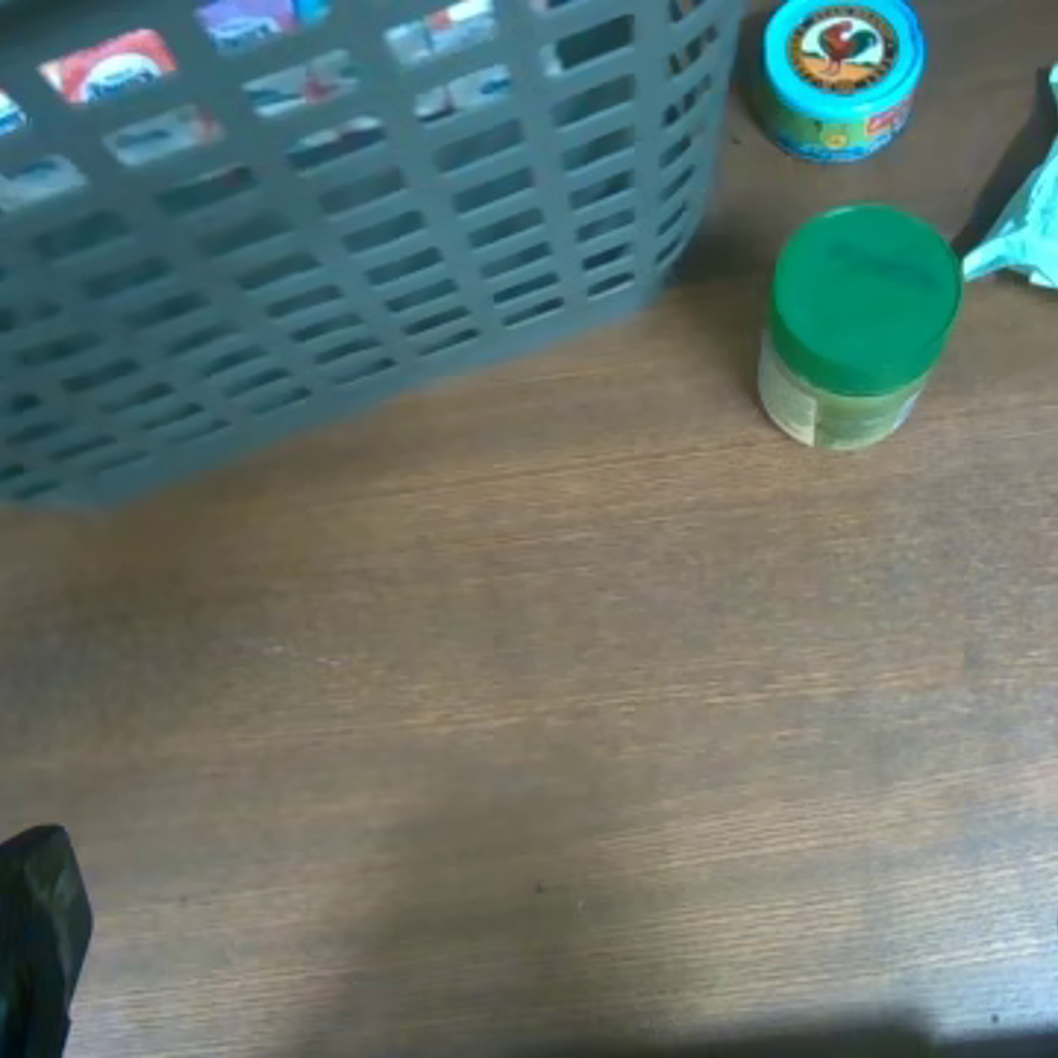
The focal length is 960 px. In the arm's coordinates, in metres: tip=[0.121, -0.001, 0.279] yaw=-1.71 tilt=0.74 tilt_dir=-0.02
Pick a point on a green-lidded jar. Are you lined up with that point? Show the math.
Green-lidded jar: pixel (865, 289)
Going straight down, the gripper lands at: (661, 836)
Gap right in the picture ~ 0.078 m
Gap up in the picture ~ 0.187 m
Picture right, in the arm's axes = (cos(yaw), sin(yaw)) = (cos(-1.71), sin(-1.71)) = (-0.139, -0.990)
Picture up, in the arm's axes = (-sin(yaw), cos(yaw)) = (0.990, -0.139)
Move = gap right * picture right + gap up * picture up = 0.078 * (-0.139, -0.990) + 0.187 * (0.990, -0.139) = (0.174, -0.103) m
New position = tip + move = (0.121, -0.001) + (0.174, -0.103) = (0.295, -0.104) m
Length of the move = sqrt(0.174**2 + (-0.103)**2) = 0.202 m
Lined up (within 0.02 m)? 0.202 >= 0.02, so no
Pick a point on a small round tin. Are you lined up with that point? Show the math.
Small round tin: pixel (844, 48)
Going straight down, the gripper lands at: (661, 836)
Gap right in the picture ~ 0.090 m
Gap up in the picture ~ 0.340 m
Picture right, in the arm's axes = (cos(yaw), sin(yaw)) = (cos(-1.71), sin(-1.71)) = (-0.139, -0.990)
Picture up, in the arm's axes = (-sin(yaw), cos(yaw)) = (0.990, -0.139)
Move = gap right * picture right + gap up * picture up = 0.090 * (-0.139, -0.990) + 0.340 * (0.990, -0.139) = (0.324, -0.136) m
New position = tip + move = (0.121, -0.001) + (0.324, -0.136) = (0.445, -0.137) m
Length of the move = sqrt(0.324**2 + (-0.136)**2) = 0.351 m
Lined up (within 0.02 m)? 0.351 >= 0.02, so no
